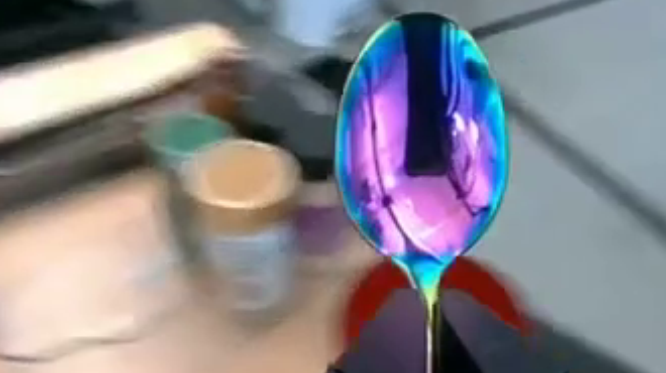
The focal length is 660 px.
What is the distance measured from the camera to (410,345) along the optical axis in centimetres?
8.1

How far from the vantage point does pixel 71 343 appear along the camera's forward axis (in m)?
0.42

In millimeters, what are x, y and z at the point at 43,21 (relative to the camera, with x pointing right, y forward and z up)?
(-846, 1953, 483)

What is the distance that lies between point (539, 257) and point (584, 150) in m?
0.48

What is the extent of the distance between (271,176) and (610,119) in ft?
6.13

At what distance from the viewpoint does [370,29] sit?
232.1 centimetres

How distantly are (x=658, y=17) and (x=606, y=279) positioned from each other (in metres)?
1.42

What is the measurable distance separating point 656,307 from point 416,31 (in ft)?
5.20

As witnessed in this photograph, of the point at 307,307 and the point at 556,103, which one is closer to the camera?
the point at 307,307

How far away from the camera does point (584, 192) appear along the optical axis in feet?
5.76

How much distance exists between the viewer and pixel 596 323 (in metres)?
1.44

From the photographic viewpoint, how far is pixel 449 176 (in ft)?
0.35

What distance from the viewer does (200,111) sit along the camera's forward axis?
436 mm

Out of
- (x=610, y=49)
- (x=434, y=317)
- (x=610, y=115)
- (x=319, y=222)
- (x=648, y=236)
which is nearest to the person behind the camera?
(x=434, y=317)

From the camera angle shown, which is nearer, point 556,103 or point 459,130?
point 459,130

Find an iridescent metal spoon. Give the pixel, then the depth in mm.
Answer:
[422, 140], 109 mm

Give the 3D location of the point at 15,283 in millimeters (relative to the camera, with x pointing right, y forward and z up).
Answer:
(-220, 457, -67)

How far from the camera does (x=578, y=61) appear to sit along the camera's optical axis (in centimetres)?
223.6
